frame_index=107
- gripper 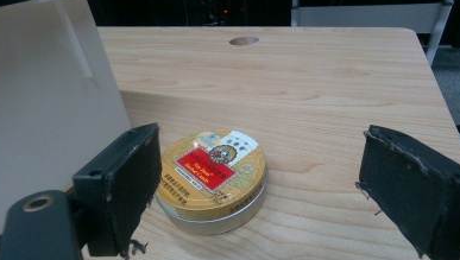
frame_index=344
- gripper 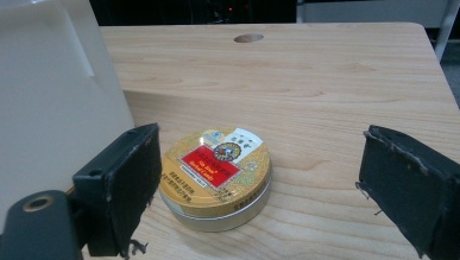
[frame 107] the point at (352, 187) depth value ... 16 cm
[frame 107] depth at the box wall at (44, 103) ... 16 cm
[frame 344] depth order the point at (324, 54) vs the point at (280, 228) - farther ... the point at (324, 54)
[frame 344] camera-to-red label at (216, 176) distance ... 15 cm
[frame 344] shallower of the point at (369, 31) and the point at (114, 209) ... the point at (114, 209)
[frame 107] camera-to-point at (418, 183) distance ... 7 cm
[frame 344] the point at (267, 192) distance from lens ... 15 cm
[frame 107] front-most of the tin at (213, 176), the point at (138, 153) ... the point at (138, 153)
